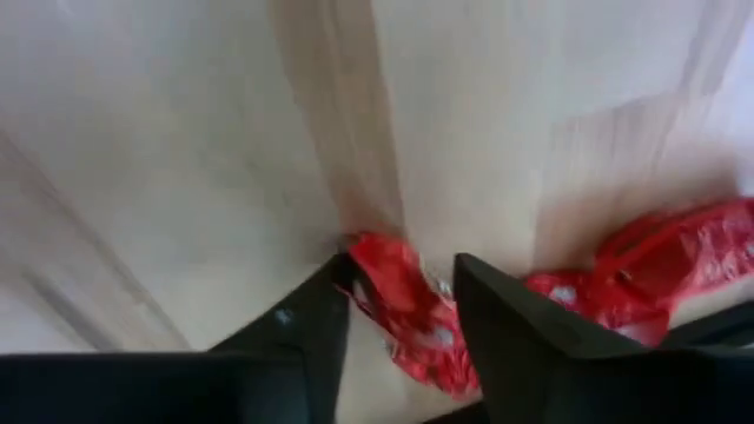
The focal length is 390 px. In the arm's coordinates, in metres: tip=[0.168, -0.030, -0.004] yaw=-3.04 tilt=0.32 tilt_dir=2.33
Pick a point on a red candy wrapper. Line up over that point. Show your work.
Red candy wrapper: at (407, 307)
Spot straight below the gripper: (412, 275)
Error right in the image ≈ -0.003 m
Error up in the image ≈ -0.004 m
Image right, in the arm's axes = (cos(yaw), sin(yaw)) = (cos(-3.04), sin(-3.04)) = (-0.995, -0.101)
Image up, in the arm's axes = (-sin(yaw), cos(yaw)) = (0.101, -0.995)
Move = error right × image right + error up × image up = -0.003 × (-0.995, -0.101) + (-0.004) × (0.101, -0.995) = (0.003, 0.004) m
Target = tip + move = (0.168, -0.030) + (0.003, 0.004) = (0.171, -0.026) m
Distance to move = √(0.003² + 0.004²) = 0.005 m
Lined up before moving (within 0.02 m)? 0.005 < 0.02, so yes
